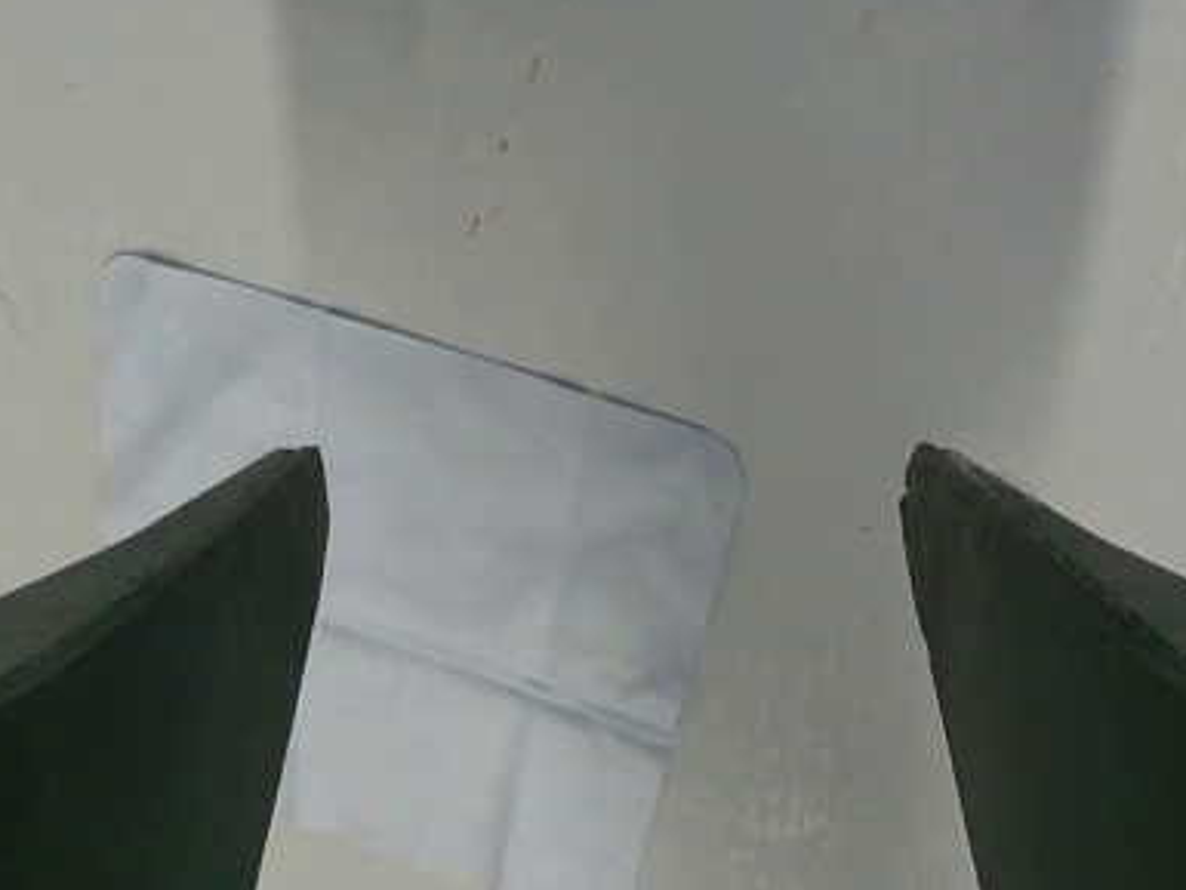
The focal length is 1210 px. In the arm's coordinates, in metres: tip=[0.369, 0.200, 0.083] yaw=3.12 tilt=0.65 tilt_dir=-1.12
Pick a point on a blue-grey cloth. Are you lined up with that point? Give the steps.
Blue-grey cloth: at (469, 577)
Where the gripper would land, going straight down: (729, 292)
Error right in the picture: about -0.053 m
Error up in the picture: about -0.066 m
Picture right, in the arm's axes = (cos(yaw), sin(yaw)) = (cos(3.12), sin(3.12)) = (-1.000, 0.022)
Picture up, in the arm's axes = (-sin(yaw), cos(yaw)) = (-0.022, -1.000)
Move = error right * picture right + error up * picture up = -0.053 * (-1.000, 0.022) + (-0.066) * (-0.022, -1.000) = (0.054, 0.065) m
Target = tip + move = (0.369, 0.200) + (0.054, 0.065) = (0.423, 0.265) m
Length of the move = sqrt(0.054^2 + 0.065^2) = 0.085 m
Lined up (within 0.02 m)? 0.085 >= 0.02, so no
